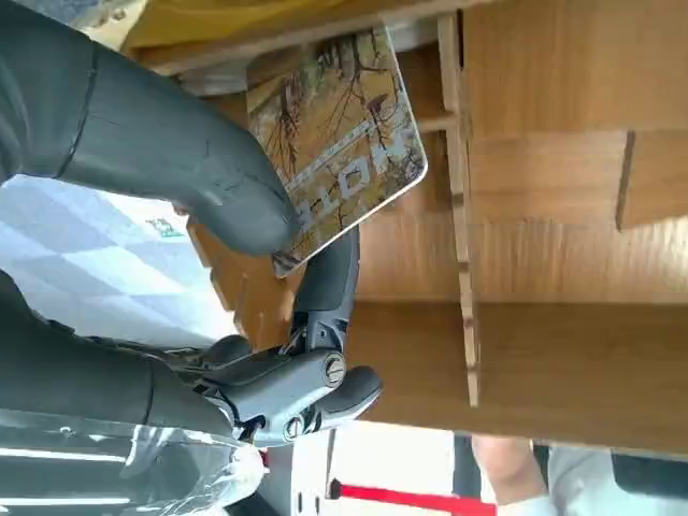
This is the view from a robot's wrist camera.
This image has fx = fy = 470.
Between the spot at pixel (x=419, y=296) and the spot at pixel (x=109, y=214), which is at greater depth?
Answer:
the spot at pixel (x=109, y=214)
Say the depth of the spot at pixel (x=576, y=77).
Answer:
13.5 cm
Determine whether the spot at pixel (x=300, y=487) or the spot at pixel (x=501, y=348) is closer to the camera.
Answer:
the spot at pixel (x=501, y=348)
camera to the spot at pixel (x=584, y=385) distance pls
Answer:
20.7 cm
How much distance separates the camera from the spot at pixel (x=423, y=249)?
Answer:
22.5 cm
